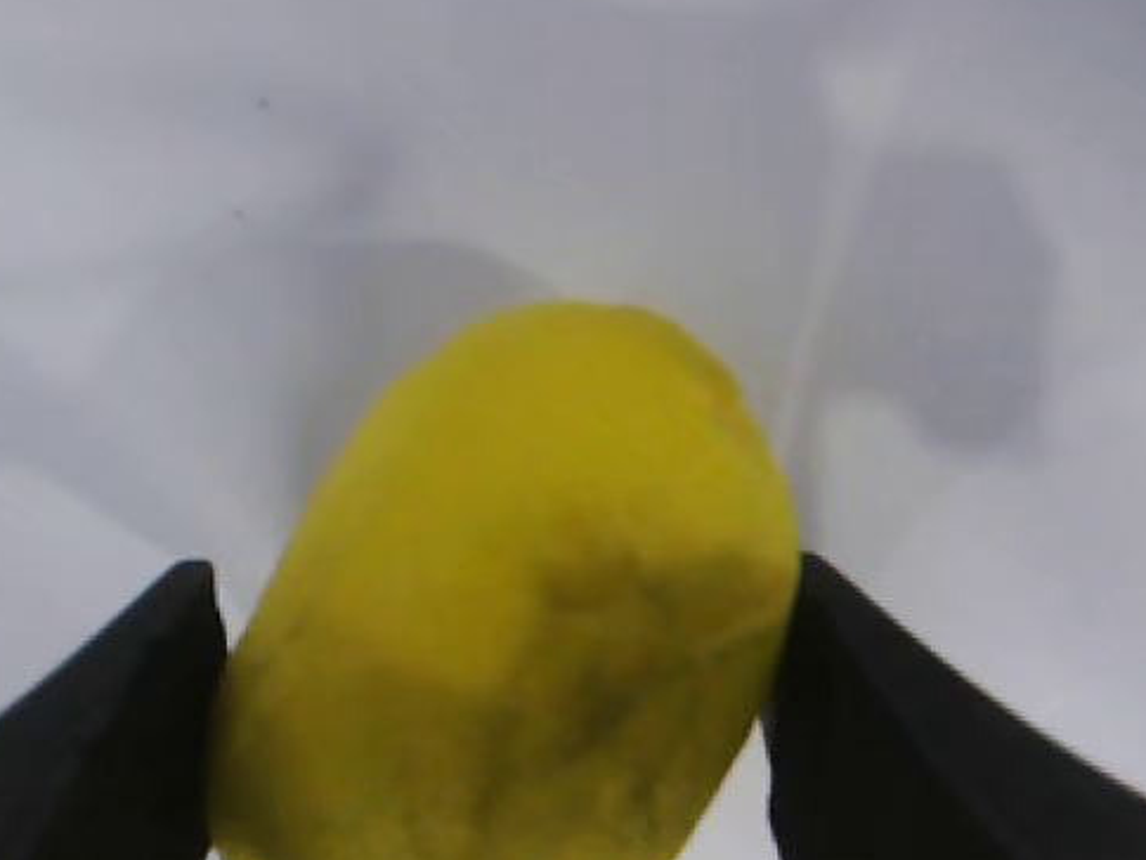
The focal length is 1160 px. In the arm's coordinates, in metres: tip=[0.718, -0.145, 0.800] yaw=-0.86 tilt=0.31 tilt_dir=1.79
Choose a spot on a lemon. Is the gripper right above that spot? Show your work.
Lemon: pixel (511, 639)
Where the gripper would land: (490, 637)
Offset right in the image ≈ 0.008 m
Offset up in the image ≈ 0.012 m
Image right, in the arm's axes = (cos(yaw), sin(yaw)) = (cos(-0.86), sin(-0.86)) = (0.652, -0.758)
Image up, in the arm's axes = (-sin(yaw), cos(yaw)) = (0.758, 0.652)
Move = offset right × image right + offset up × image up = 0.008 × (0.652, -0.758) + 0.012 × (0.758, 0.652) = (0.014, 0.002) m
Goal = tip + move = (0.718, -0.145) + (0.014, 0.002) = (0.732, -0.143) m
Length of the move = √(0.014² + 0.002²) = 0.014 m
Lined up (within 0.02 m)? 0.014 < 0.02, so yes
